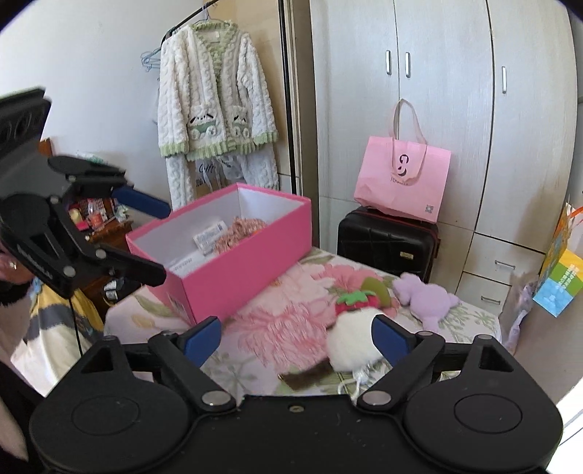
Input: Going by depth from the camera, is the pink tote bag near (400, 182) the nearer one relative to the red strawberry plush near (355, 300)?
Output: no
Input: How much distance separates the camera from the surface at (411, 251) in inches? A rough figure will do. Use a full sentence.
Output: From where the picture was taken, the surface at (411, 251) is about 33 inches away.
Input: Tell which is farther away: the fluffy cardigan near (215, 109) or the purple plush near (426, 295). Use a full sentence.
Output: Between the fluffy cardigan near (215, 109) and the purple plush near (426, 295), the greater distance from the camera belongs to the fluffy cardigan.
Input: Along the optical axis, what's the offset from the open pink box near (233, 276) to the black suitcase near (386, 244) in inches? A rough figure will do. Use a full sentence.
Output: Along the viewing axis, the black suitcase near (386, 244) lies beyond the open pink box near (233, 276) by 20 inches.
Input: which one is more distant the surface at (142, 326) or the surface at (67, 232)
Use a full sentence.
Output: For the surface at (142, 326) versus the surface at (67, 232), the deeper object is the surface at (142, 326).
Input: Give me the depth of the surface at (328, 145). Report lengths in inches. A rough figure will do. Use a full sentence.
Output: The camera sees the surface at (328, 145) at a depth of 42 inches.
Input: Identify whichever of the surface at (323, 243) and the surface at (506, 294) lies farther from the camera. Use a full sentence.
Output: Of the surface at (323, 243) and the surface at (506, 294), the more distant from the viewpoint is the surface at (323, 243).
